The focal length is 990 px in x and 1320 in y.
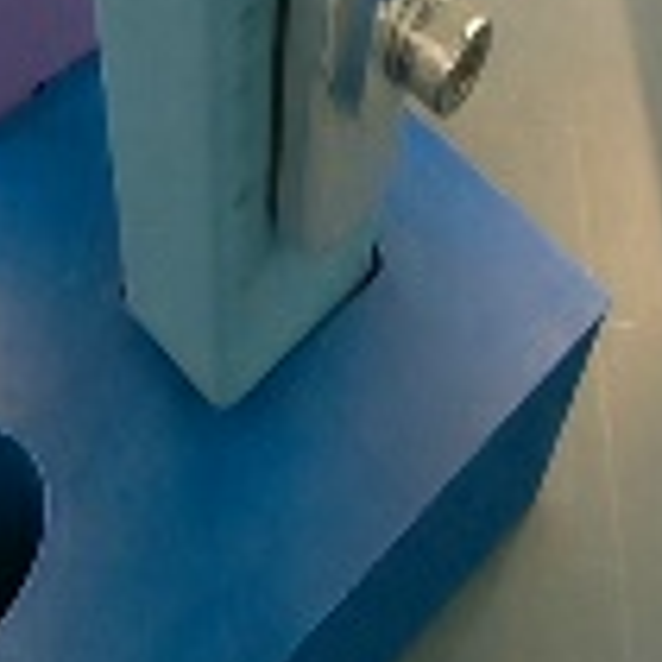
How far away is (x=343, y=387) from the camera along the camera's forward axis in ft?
0.598

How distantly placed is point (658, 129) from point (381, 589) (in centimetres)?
16.5

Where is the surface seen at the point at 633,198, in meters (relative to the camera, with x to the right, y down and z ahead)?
(0.081, -0.027, 0.278)

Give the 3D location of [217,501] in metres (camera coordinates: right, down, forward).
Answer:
(-0.019, 0.022, 0.166)

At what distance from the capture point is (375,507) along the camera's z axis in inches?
6.76

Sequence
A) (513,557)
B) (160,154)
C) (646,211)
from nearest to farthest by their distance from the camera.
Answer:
1. (160,154)
2. (513,557)
3. (646,211)

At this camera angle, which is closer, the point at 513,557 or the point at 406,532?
the point at 406,532

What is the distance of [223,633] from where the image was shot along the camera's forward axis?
0.155 meters

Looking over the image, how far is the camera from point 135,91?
14.5cm

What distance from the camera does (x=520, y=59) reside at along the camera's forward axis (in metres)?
0.303

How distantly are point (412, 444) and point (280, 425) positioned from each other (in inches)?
0.94

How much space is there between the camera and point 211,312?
0.160 metres

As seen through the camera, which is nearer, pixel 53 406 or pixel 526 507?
pixel 53 406

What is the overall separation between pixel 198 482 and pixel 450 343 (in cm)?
5.4

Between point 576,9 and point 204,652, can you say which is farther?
point 576,9

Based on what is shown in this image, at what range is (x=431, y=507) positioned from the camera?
0.176 metres

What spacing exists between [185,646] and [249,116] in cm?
6.2

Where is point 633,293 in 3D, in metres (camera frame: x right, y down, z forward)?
(0.076, -0.007, 0.261)

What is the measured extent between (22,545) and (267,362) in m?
0.054

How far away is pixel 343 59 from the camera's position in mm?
132

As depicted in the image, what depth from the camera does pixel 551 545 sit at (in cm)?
22.0

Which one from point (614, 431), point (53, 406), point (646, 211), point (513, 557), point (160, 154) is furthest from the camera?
point (646, 211)
